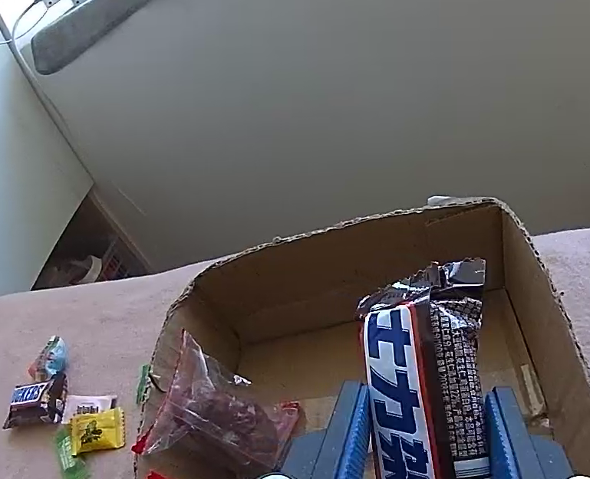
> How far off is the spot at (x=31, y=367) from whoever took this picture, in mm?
336 mm
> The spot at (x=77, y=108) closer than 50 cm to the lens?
no
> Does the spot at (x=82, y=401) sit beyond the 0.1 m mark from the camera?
yes
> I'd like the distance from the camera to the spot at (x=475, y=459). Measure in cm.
9.5 cm
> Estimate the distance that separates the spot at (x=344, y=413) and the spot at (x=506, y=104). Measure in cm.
60.9 cm
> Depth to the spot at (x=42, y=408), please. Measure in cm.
29.5 cm
